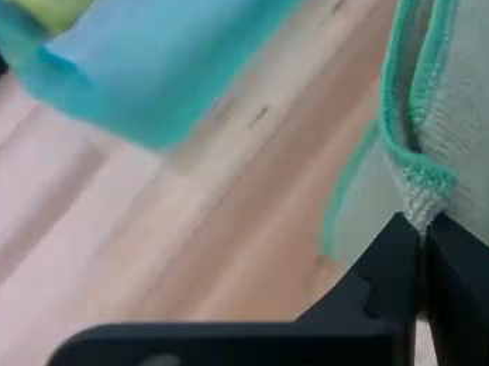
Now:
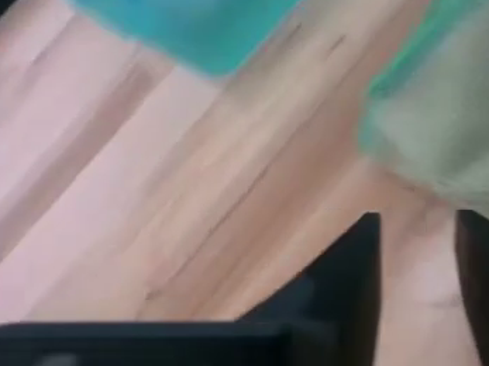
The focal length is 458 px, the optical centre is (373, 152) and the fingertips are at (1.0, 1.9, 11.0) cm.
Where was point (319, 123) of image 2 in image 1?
[246, 180]
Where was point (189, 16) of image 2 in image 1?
[132, 98]
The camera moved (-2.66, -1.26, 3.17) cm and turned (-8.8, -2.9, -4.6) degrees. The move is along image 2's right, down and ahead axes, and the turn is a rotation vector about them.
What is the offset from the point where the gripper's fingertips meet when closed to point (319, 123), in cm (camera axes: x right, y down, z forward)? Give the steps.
Same point in image 1: (246, 180)
Lens distortion: small
With the camera's turn undone = (246, 180) rotated by (8.8, 2.9, 4.6) degrees = (271, 100)
Disparity in x = 271 - 319 = -48 px
Pixels from centre = 271 - 373 = -102 px
Depth = (focal length * move right - pixels from centre * move ahead) / disparity = (458 * (-2.66) - (-102) * 3.17) / (-48) = (-1218.28 - (-323.34)) / (-48) = -894.94 / (-48) = 18.6 cm
Right of the camera = (x - centre x) * depth / focal length = (319 - 373) * 18.6 / 458 = -2.2 cm
Down from the camera = (y - centre y) * depth / focal length = (123 - 152) * 18.6 / 458 = -1.2 cm
From the fingertips = (right, down, depth) - fingertips = (-2.2, -1.2, 18.6) - (1.0, 1.9, 11.0) = (-3.2, -3.1, 7.6) cm
Would closing now pinch that exact spot? no
